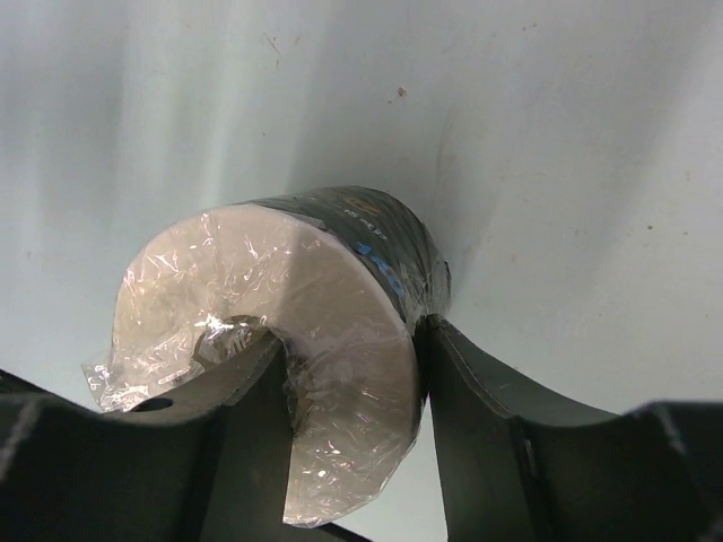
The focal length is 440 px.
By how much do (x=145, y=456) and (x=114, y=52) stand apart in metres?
0.262

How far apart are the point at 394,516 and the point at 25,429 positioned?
25.3 cm

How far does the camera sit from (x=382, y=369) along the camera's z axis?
0.384 ft

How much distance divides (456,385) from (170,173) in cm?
21.0

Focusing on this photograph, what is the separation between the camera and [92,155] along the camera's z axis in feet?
0.836

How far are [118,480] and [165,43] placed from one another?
246 millimetres

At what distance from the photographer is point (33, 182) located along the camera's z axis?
10.66 inches

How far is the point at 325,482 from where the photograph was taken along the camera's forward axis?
126 mm

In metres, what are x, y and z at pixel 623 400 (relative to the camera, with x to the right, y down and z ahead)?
(0.119, 0.059, 0.203)

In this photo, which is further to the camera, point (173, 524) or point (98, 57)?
point (98, 57)

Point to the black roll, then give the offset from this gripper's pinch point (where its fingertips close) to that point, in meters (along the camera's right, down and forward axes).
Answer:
(328,294), offset (-0.009, -0.012, -0.034)

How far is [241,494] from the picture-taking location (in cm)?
7.8

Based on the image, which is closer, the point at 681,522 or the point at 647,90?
the point at 681,522

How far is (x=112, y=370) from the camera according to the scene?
0.133 meters

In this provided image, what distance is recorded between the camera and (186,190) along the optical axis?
24.3cm

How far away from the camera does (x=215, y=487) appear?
0.211 feet

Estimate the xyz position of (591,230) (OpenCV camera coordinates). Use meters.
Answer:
(0.099, -0.019, 0.193)

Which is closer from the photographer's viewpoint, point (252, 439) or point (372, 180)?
point (252, 439)
